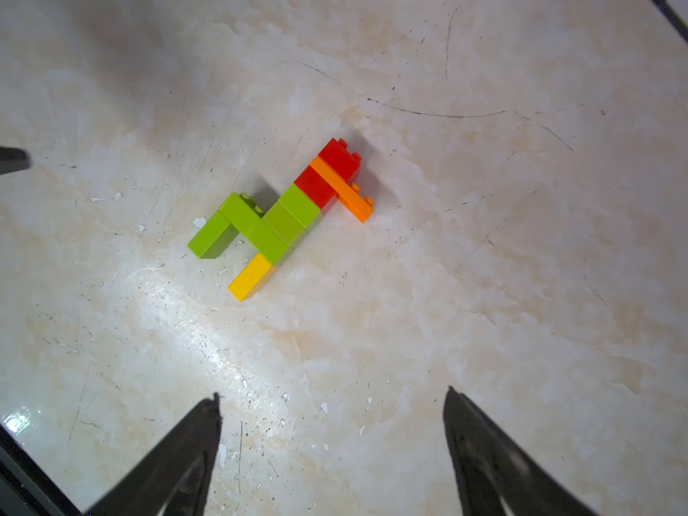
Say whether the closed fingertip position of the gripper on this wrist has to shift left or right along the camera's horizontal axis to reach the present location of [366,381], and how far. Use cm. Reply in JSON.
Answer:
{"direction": "right", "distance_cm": 2.4}

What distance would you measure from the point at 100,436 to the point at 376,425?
0.260 m

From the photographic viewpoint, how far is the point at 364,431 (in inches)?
11.05

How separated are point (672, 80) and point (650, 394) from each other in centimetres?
27.9

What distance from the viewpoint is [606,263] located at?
0.286 meters

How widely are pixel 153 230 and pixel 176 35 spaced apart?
0.554 ft

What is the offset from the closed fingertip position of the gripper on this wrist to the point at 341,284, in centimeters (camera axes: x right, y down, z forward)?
(0.0, -2.5, 17.6)

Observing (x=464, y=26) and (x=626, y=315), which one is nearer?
(x=464, y=26)

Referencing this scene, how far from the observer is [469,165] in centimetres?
27.4

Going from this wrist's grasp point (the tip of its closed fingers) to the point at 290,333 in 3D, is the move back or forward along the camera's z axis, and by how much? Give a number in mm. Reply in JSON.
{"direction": "forward", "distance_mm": 175}

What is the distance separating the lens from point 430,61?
0.267 meters

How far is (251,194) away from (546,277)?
0.288 meters

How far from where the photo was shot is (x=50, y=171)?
25.3 cm

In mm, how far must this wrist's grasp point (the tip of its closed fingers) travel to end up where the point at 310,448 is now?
220

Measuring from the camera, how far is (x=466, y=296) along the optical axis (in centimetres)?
28.0

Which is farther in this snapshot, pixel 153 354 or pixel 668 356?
pixel 668 356

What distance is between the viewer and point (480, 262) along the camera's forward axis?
27.9 centimetres

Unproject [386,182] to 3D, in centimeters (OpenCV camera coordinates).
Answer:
(3.9, -6.7, 27.0)

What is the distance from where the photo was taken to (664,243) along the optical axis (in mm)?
288

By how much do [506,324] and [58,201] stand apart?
0.433 meters

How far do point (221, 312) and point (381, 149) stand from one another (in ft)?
0.676

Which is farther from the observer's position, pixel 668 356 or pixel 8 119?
pixel 668 356

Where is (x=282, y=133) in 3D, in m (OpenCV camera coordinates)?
(-0.058, -0.108, 0.263)

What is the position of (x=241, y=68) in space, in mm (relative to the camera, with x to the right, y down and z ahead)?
(-95, -164, 258)

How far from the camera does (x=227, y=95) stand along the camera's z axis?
25.8 cm
